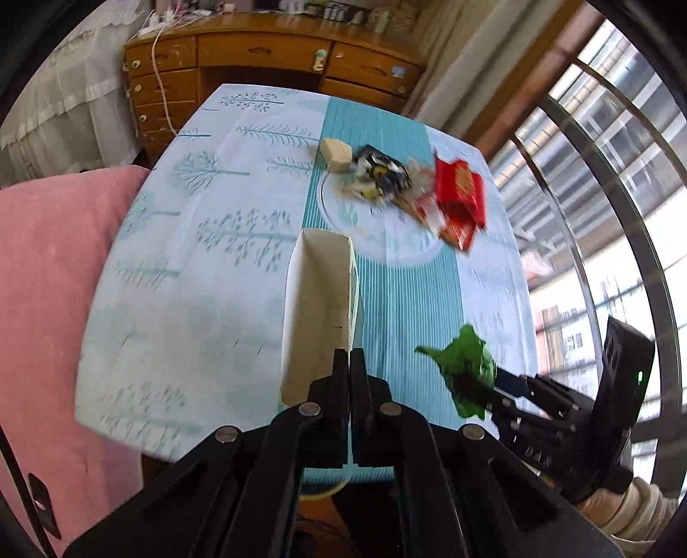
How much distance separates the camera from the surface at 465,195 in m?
0.327 m.
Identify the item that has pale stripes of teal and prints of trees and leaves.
a tablecloth
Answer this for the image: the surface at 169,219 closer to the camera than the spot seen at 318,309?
No.
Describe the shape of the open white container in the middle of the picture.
tall and rectangular
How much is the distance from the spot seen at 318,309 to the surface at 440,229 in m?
0.292 m.
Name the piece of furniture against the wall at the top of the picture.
a wooden desk with drawers
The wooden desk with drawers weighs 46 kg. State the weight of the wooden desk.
46 kg
